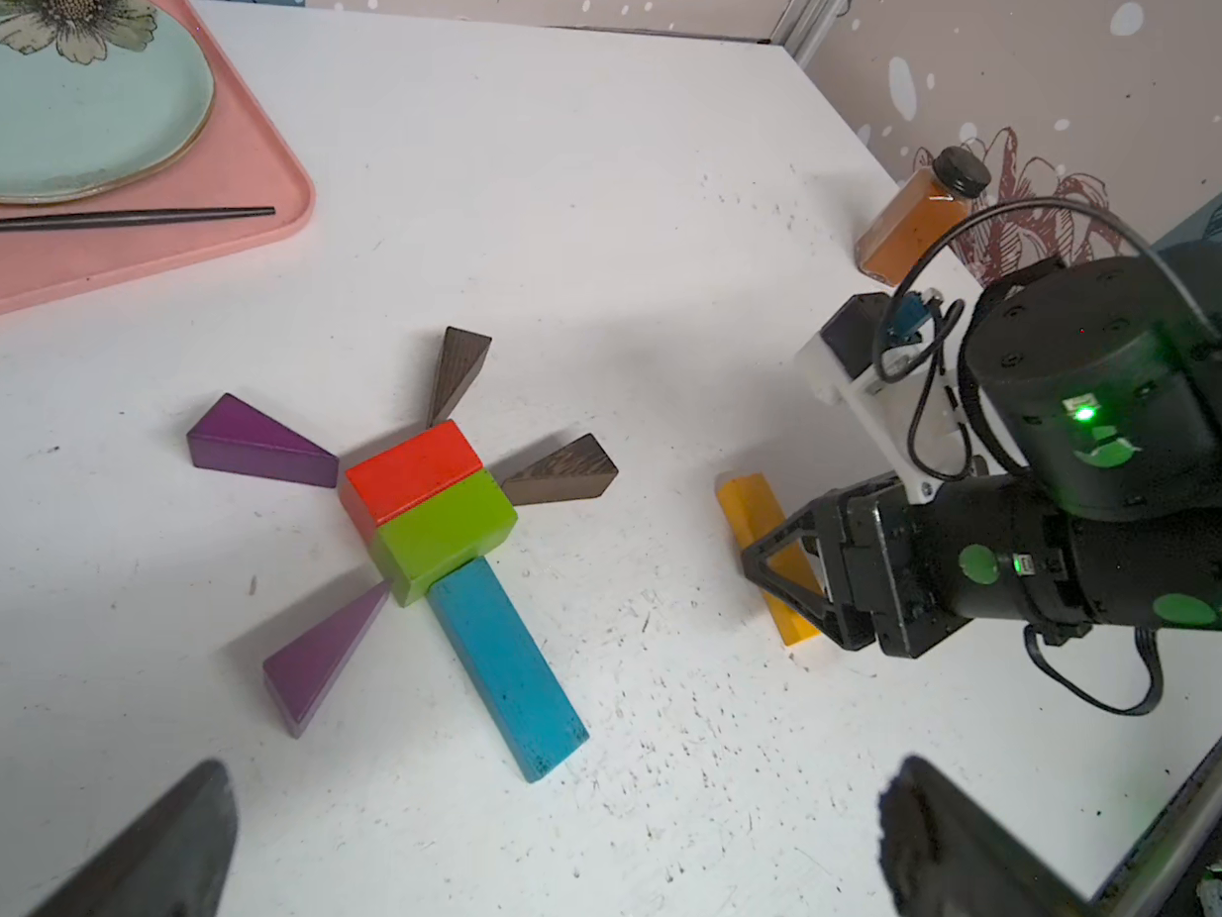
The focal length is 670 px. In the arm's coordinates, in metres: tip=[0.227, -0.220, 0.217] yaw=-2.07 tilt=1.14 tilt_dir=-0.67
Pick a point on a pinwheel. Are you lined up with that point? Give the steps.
Pinwheel: pixel (427, 510)
Spot straight below the gripper: (373, 884)
Offset right in the image ≈ -0.001 m
Offset up in the image ≈ 0.133 m
Image right, in the arm's axes = (cos(yaw), sin(yaw)) = (cos(-2.07), sin(-2.07)) = (-0.479, -0.878)
Image up, in the arm's axes = (-sin(yaw), cos(yaw)) = (0.878, -0.479)
Move = offset right · image right + offset up · image up = -0.001 · (-0.479, -0.878) + 0.133 · (0.878, -0.479) = (0.117, -0.063) m
Target = tip + move = (0.227, -0.220) + (0.117, -0.063) = (0.344, -0.283) m
Length of the move = √(0.117² + (-0.063)²) = 0.133 m
Lined up (within 0.02 m)? 0.133 ≥ 0.02, so no
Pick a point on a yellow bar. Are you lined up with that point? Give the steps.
Yellow bar: pixel (753, 510)
Spot straight below the gripper: (373, 884)
Offset right in the image ≈ 0.188 m
Offset up in the image ≈ 0.173 m
Image right, in the arm's axes = (cos(yaw), sin(yaw)) = (cos(-2.07), sin(-2.07)) = (-0.479, -0.878)
Image up, in the arm's axes = (-sin(yaw), cos(yaw)) = (0.878, -0.479)
Move = offset right · image right + offset up · image up = 0.188 · (-0.479, -0.878) + 0.173 · (0.878, -0.479) = (0.062, -0.248) m
Target = tip + move = (0.227, -0.220) + (0.062, -0.248) = (0.289, -0.468) m
Length of the move = √(0.062² + (-0.248)²) = 0.256 m
Lined up (within 0.02 m)? 0.256 ≥ 0.02, so no
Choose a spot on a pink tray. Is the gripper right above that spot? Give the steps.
Pink tray: pixel (271, 168)
Spot straight below the gripper: (373, 884)
Offset right in the image ≈ -0.118 m
Offset up in the image ≈ 0.346 m
Image right, in the arm's axes = (cos(yaw), sin(yaw)) = (cos(-2.07), sin(-2.07)) = (-0.479, -0.878)
Image up, in the arm's axes = (-sin(yaw), cos(yaw)) = (0.878, -0.479)
Move = offset right · image right + offset up · image up = -0.118 · (-0.479, -0.878) + 0.346 · (0.878, -0.479) = (0.360, -0.062) m
Target = tip + move = (0.227, -0.220) + (0.360, -0.062) = (0.587, -0.282) m
Length of the move = √(0.360² + (-0.062)²) = 0.365 m
Lined up (within 0.02 m)? 0.365 ≥ 0.02, so no
